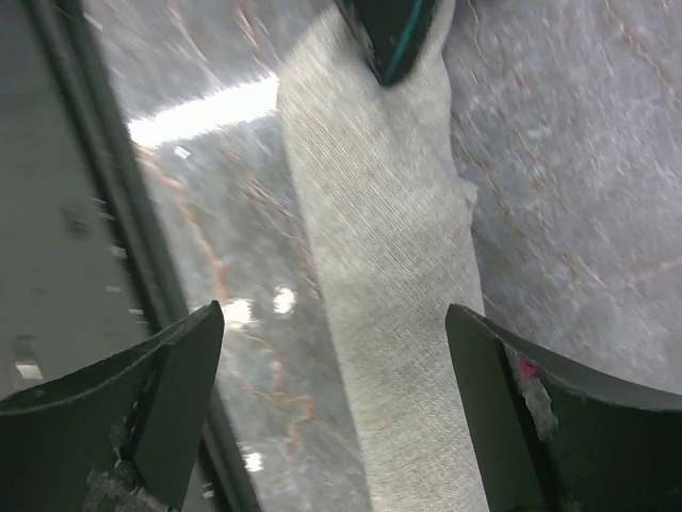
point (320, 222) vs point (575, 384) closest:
point (575, 384)
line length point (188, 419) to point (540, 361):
93mm
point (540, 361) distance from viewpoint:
93mm
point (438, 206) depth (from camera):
179mm
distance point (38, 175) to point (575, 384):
222mm
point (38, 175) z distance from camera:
189mm
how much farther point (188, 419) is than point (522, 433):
26mm
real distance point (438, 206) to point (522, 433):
107mm
